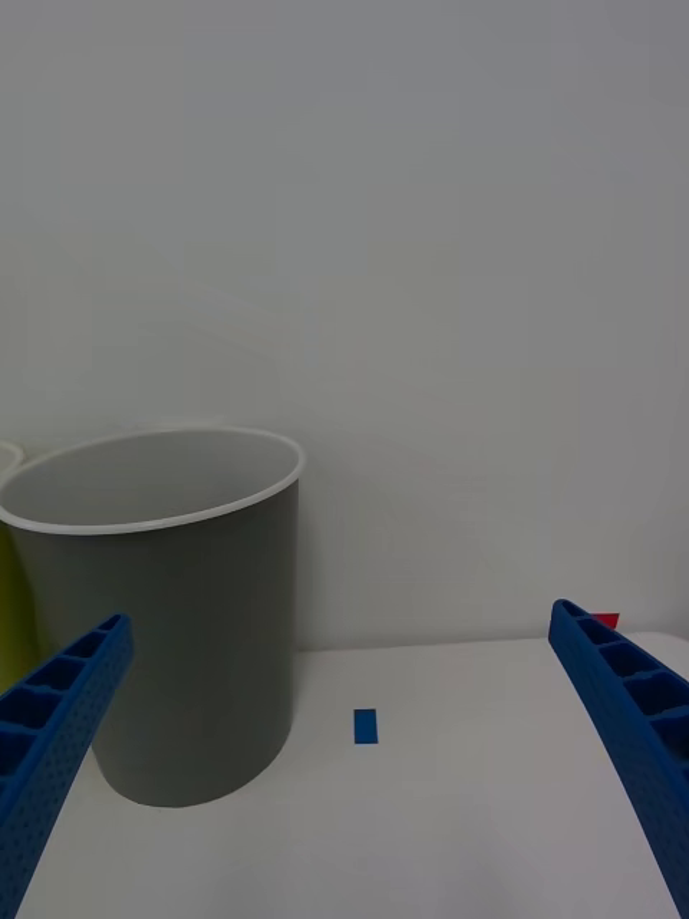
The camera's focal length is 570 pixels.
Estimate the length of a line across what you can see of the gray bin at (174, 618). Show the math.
Real size ≈ 28.1 cm
Edge pixels: (152, 431), (152, 804)
Size in pixels = 804 - 431 = 373 px
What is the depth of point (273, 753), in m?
0.43
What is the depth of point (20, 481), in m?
0.39
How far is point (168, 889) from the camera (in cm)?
33.9
